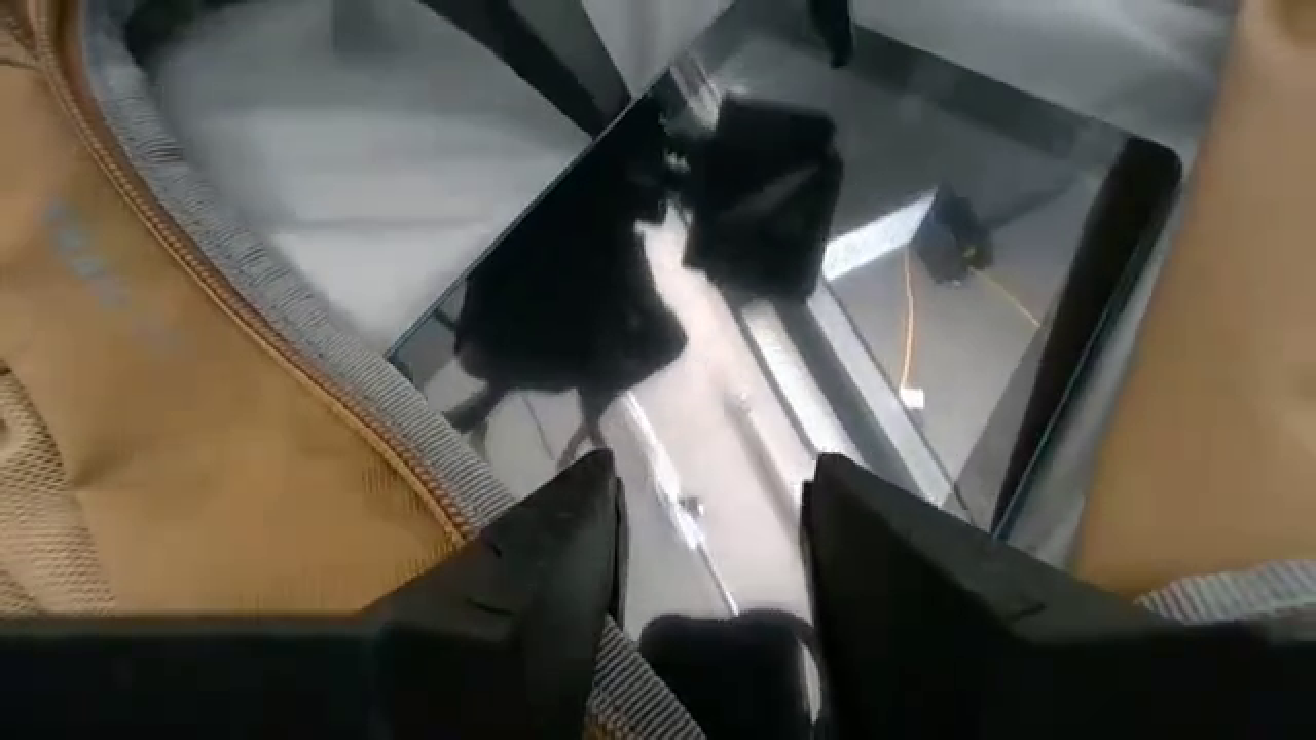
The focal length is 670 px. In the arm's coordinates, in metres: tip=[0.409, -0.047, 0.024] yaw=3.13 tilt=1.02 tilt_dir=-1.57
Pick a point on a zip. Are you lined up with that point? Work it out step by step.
Zip: at (93, 132)
Spot straight below the gripper: (716, 499)
Gap right in the image ≈ -0.119 m
Gap up in the image ≈ 0.063 m
Image right, in the arm's axes = (cos(yaw), sin(yaw)) = (cos(3.13), sin(3.13)) = (-1.000, 0.012)
Image up, in the arm's axes = (-sin(yaw), cos(yaw)) = (-0.012, -1.000)
Move = gap right · image right + gap up · image up = -0.119 · (-1.000, 0.012) + 0.063 · (-0.012, -1.000) = (0.118, -0.064) m
New position = tip + move = (0.409, -0.047) + (0.118, -0.064) = (0.527, -0.111) m
Distance to move = √(0.118² + (-0.064)²) = 0.134 m
Lined up (within 0.02 m)? 0.134 ≥ 0.02, so no
